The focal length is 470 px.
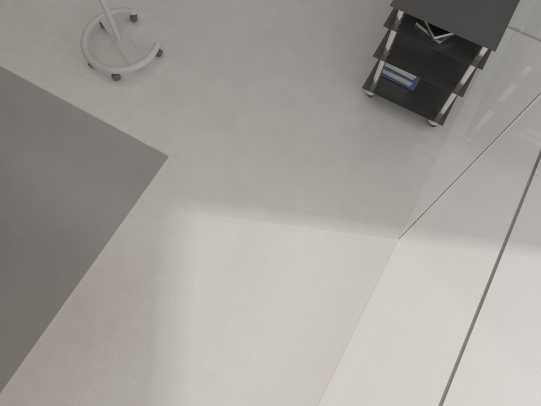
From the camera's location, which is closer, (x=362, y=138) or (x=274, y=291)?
(x=274, y=291)

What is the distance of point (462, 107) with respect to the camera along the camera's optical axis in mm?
3148

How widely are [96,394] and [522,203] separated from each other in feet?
7.66

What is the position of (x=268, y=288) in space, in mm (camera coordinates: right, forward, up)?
(-14, 2726, -499)

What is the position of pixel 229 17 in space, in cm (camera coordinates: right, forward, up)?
(-30, 341, 135)

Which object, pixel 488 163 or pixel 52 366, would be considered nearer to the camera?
pixel 488 163

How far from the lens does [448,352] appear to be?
1.01 metres

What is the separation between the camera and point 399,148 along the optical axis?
306 centimetres

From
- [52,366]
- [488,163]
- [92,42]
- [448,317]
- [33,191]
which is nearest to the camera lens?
[448,317]

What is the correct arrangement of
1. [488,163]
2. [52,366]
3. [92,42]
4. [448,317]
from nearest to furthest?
[448,317] < [488,163] < [52,366] < [92,42]

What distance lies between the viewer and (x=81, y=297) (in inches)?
106

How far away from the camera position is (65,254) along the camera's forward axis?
9.10 feet

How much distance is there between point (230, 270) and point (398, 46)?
1.66 meters

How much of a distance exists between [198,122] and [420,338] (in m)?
2.22

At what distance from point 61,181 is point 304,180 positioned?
5.01 feet

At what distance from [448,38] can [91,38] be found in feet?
7.85

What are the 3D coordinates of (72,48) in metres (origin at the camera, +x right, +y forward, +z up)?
(-1.40, 3.30, 1.08)

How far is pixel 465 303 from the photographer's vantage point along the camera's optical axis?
1068mm

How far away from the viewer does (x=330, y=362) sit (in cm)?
259

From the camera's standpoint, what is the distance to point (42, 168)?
297cm

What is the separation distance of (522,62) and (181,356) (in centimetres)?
218

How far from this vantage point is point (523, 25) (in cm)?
237

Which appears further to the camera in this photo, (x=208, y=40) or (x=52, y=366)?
(x=208, y=40)
